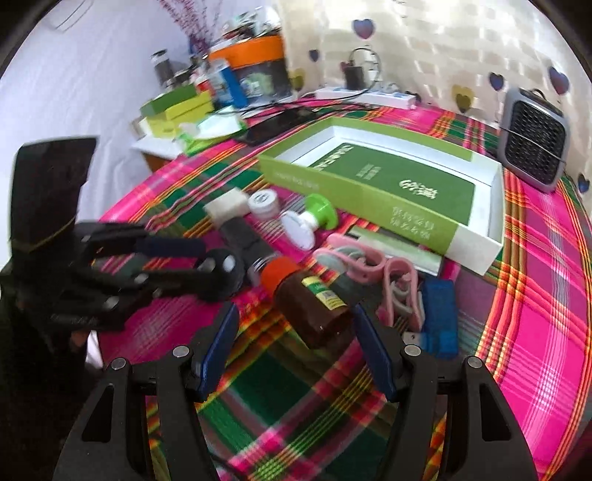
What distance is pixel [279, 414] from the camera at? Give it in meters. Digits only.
0.103
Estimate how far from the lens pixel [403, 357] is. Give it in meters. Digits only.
0.068
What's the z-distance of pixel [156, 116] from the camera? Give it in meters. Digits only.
0.529
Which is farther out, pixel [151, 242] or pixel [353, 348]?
pixel [151, 242]
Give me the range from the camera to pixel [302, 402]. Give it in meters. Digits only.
0.106
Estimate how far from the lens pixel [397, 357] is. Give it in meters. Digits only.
0.068
